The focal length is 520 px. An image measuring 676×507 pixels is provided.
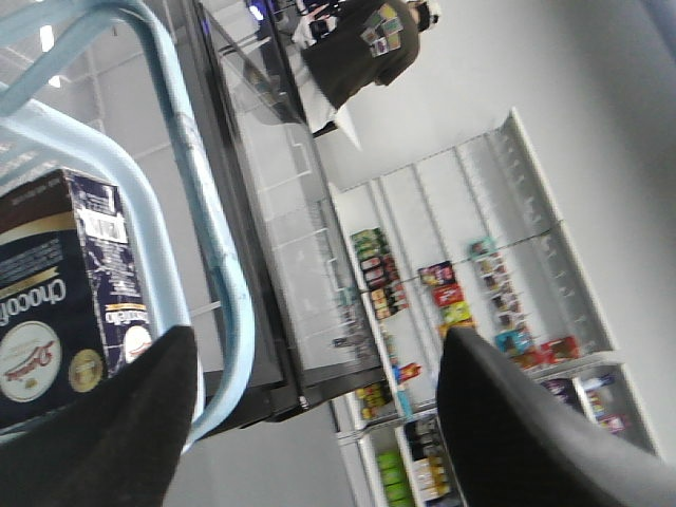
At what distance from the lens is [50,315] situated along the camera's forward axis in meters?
0.259

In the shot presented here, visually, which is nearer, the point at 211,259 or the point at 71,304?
the point at 211,259

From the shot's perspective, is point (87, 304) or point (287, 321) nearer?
point (87, 304)

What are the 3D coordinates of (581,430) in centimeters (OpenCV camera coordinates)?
(3.8, 3.0, 7.9)

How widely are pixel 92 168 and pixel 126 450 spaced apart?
0.942 feet

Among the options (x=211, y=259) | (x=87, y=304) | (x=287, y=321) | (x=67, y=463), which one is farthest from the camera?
(x=287, y=321)

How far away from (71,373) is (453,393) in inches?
8.10

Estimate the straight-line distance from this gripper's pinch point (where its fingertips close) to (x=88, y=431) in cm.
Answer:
5.8

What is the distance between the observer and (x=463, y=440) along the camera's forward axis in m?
0.106

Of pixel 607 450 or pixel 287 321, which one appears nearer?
pixel 607 450

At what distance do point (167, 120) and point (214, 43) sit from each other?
1.095m

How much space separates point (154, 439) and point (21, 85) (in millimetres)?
216

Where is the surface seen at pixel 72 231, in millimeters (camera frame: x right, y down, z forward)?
(-126, 1, 262)

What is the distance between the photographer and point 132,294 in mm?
276

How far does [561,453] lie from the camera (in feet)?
0.236

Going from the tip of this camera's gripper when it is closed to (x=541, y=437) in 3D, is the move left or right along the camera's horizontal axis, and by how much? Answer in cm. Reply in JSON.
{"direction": "right", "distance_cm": 3.1}

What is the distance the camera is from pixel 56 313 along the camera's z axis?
25.8 centimetres

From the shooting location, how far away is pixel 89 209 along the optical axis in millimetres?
274

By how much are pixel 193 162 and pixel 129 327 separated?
12.2 cm

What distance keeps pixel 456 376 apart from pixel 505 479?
25mm

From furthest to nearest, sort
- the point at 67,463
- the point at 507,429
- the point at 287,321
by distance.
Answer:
the point at 287,321, the point at 507,429, the point at 67,463

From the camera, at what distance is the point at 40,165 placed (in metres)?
0.306

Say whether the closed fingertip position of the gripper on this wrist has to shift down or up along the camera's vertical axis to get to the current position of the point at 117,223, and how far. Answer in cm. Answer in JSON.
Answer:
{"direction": "up", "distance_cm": 3.4}

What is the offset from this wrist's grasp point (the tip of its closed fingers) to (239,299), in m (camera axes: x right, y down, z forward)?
(-0.031, -0.006, 0.064)

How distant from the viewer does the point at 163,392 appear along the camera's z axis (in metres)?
0.090

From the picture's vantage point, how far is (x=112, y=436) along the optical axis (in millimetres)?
71

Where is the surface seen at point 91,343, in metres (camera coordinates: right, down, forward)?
(-0.112, 0.054, 0.250)
